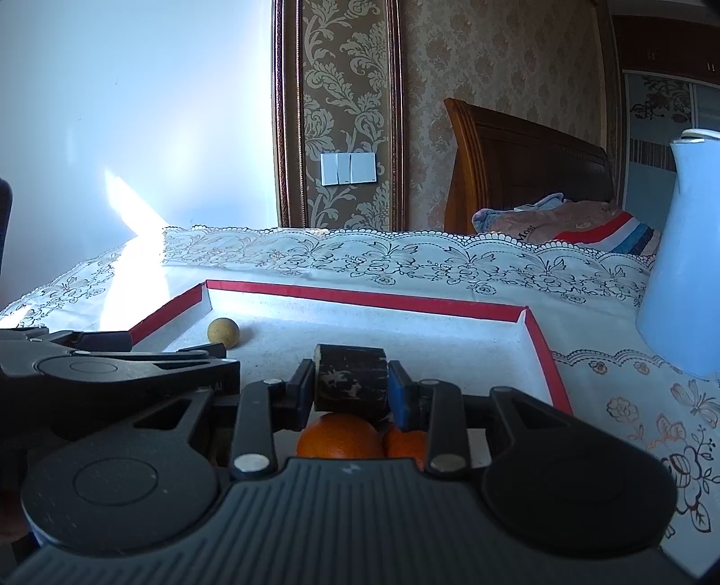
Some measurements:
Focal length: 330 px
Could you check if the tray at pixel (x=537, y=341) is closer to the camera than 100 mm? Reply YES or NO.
NO

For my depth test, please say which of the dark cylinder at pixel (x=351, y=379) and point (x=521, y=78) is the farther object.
point (x=521, y=78)

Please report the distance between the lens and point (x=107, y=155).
about 650 mm

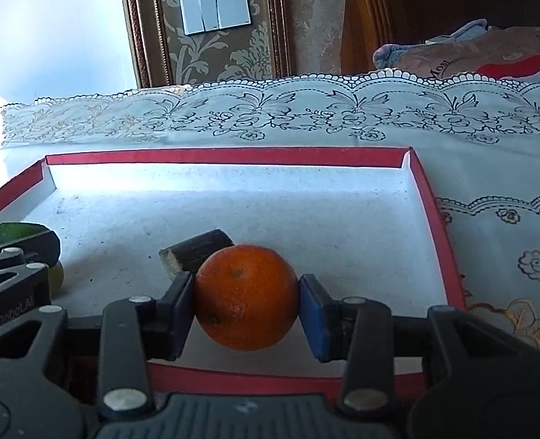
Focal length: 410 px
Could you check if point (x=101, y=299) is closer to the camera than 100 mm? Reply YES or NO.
NO

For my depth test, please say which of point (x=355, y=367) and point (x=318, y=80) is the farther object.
point (x=318, y=80)

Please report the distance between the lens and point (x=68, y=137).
about 478 mm

